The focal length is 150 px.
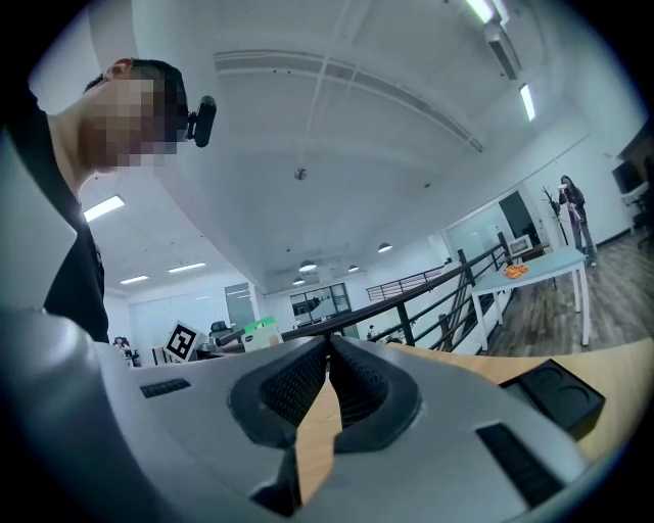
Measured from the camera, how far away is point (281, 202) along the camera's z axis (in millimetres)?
3457

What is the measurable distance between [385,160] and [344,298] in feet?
21.041

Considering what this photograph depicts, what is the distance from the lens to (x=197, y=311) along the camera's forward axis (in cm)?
424.8

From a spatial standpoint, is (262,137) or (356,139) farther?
(356,139)

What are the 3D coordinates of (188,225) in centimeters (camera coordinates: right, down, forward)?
(-348.5, -87.9, 303.2)

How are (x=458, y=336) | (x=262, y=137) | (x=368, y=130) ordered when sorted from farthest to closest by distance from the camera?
(x=458, y=336), (x=368, y=130), (x=262, y=137)

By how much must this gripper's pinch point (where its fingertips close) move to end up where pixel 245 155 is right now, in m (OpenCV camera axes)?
(-1.322, -1.745, 1.933)

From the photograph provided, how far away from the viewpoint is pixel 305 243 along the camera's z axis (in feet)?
19.006

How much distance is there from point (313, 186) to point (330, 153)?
0.881 metres

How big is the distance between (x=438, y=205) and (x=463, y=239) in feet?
5.683

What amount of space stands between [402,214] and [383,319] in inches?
242.47

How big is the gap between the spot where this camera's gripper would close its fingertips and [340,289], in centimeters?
796.3

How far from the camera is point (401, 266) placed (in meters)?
6.587

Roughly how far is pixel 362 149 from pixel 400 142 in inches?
32.56

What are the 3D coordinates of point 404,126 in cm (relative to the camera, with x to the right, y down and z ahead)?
(138.1, -244.3, 210.7)

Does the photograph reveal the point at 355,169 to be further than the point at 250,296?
No

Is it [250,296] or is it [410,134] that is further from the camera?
[250,296]

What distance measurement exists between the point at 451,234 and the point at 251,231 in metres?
7.146

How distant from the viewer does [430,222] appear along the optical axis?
494.3 cm

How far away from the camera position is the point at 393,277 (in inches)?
274.33

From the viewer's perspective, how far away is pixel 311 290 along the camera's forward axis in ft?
24.874

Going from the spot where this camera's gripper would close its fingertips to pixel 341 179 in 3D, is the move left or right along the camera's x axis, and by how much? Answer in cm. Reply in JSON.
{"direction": "right", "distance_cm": 31.7}

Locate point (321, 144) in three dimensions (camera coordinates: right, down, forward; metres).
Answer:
(-0.115, -1.982, 2.276)

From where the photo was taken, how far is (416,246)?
5.829 m

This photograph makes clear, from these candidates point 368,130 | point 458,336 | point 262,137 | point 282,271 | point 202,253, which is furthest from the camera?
point 282,271

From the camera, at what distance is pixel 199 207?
113.2cm

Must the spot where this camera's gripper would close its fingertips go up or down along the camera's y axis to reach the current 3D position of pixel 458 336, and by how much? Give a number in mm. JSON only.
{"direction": "down", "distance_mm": 1817}
